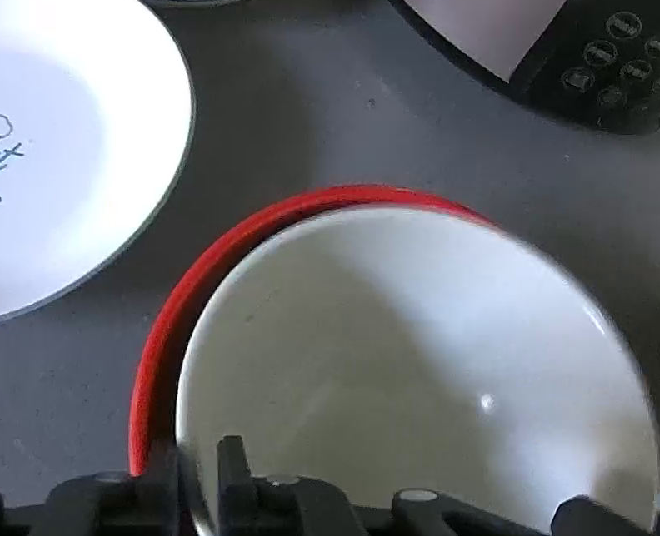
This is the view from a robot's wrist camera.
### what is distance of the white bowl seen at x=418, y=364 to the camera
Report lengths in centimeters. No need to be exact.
Approx. 21 centimetres

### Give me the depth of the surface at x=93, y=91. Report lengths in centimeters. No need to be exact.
Approx. 27 centimetres

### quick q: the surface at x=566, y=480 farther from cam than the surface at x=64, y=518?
Yes

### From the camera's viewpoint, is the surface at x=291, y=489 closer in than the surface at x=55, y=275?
Yes

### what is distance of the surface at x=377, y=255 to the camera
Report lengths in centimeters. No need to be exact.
Approx. 19 centimetres

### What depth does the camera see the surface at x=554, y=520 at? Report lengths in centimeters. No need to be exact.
Approx. 18 centimetres

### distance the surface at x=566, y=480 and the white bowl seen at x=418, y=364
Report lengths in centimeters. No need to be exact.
Approx. 7 centimetres

